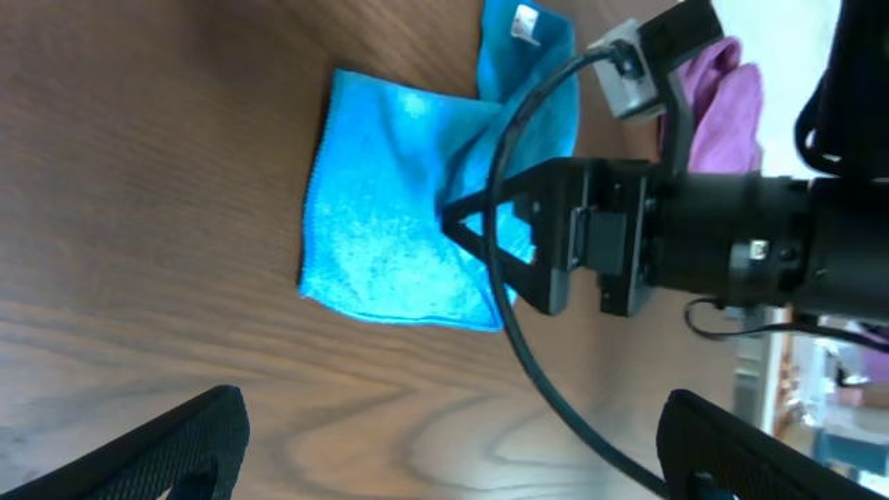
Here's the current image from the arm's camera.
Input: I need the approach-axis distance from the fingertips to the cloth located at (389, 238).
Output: Around 189 mm.
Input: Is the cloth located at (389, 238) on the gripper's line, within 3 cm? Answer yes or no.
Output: No.
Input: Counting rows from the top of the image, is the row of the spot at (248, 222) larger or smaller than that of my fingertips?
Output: Smaller.
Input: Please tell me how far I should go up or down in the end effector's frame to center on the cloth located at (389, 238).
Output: 46 mm down.
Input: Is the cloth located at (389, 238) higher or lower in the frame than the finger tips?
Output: Higher.
